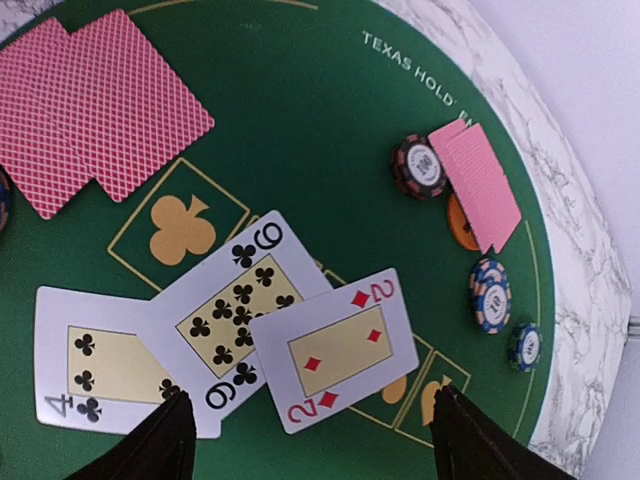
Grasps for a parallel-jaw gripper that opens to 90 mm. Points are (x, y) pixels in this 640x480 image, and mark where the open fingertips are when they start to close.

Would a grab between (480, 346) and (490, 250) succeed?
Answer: No

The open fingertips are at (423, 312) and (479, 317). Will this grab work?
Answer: No

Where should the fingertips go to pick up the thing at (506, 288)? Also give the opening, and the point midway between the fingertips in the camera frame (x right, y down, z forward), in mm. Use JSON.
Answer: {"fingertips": [[461, 331], [506, 268]], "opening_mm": 70, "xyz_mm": [124, 43, 220]}

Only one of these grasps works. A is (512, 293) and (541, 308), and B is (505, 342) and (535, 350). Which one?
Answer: B

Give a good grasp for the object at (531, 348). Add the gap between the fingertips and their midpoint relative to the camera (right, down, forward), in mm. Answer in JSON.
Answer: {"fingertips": [[515, 383], [525, 310]], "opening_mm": 60, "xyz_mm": [170, 89, 234]}

